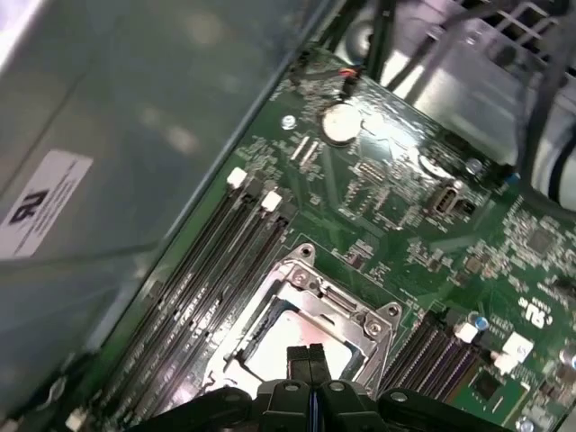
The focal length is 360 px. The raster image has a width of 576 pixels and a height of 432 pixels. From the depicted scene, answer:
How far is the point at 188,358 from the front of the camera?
0.192m

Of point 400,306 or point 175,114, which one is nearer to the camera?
point 175,114

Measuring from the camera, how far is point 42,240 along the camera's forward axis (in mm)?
92

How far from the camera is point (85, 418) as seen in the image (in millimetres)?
180

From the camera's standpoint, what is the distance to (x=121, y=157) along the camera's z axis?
10.1 centimetres

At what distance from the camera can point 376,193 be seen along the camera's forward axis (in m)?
0.190

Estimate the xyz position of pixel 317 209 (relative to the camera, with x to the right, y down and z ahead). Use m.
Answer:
(0.017, -0.006, 0.191)

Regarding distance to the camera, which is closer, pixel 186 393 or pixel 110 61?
pixel 110 61

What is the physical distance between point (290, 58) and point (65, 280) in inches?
5.69

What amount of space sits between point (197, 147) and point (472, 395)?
17.6cm

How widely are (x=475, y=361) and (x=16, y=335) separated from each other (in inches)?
7.84

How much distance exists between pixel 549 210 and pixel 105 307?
22.9 cm

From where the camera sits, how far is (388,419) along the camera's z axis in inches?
4.09

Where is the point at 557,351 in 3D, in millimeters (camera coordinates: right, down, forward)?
(145, 70, 188)

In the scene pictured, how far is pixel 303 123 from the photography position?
191 millimetres

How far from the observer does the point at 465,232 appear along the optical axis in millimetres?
189

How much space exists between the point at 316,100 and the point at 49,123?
0.471 feet

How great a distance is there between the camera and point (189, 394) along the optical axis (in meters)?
0.192

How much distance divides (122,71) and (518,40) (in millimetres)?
208

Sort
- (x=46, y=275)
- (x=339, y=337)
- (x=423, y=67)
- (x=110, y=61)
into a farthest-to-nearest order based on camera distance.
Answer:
(x=423, y=67), (x=339, y=337), (x=46, y=275), (x=110, y=61)

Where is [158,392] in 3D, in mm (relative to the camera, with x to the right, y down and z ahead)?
(-69, 94, 193)

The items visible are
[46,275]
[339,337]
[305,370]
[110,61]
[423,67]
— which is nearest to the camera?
[110,61]
